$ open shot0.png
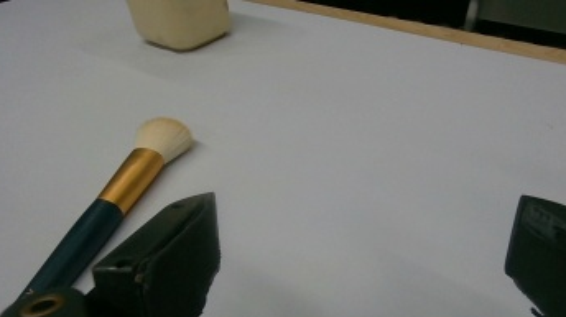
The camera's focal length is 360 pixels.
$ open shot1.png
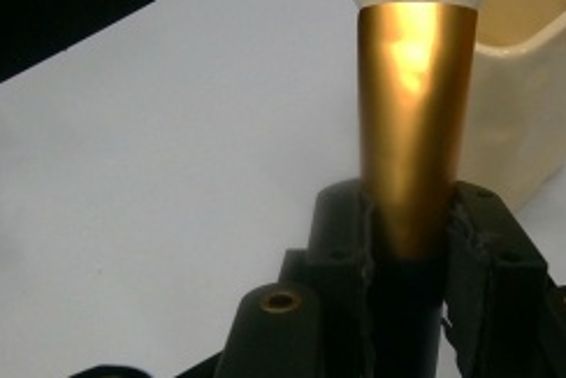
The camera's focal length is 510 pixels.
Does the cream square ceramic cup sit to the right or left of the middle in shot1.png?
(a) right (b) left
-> a
